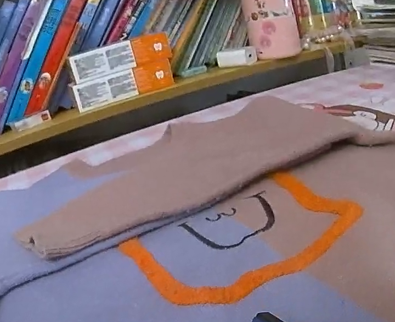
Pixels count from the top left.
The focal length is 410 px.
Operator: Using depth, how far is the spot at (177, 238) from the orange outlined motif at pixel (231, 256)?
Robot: I'd say 0.043 m.
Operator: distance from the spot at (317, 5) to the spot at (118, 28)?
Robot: 0.406 m
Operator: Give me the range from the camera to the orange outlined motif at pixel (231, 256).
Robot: Somewhere near 0.228 m.
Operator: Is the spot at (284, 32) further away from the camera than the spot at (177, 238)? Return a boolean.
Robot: true
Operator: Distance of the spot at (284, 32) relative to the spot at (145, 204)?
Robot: I get 0.442 m.
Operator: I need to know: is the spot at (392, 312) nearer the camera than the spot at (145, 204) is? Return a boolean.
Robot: true
